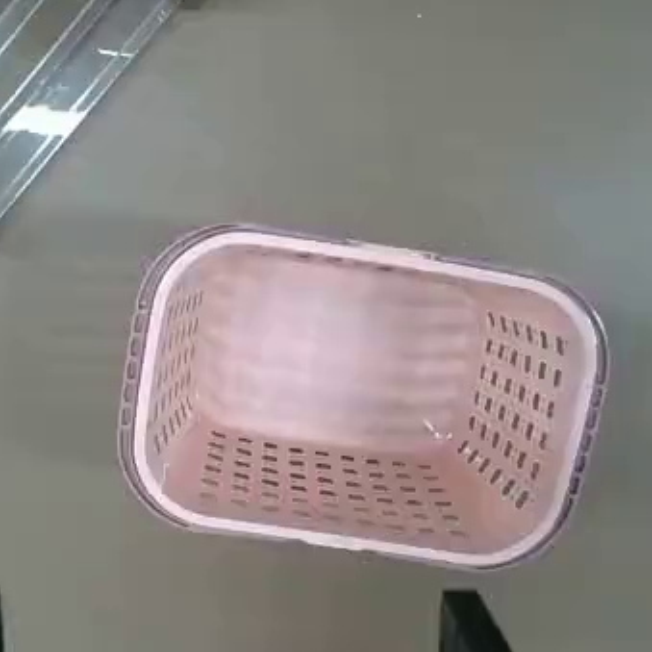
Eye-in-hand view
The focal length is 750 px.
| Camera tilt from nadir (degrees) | 10 |
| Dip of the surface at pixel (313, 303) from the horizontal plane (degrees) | 2 |
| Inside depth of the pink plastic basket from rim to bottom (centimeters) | 17.1 |
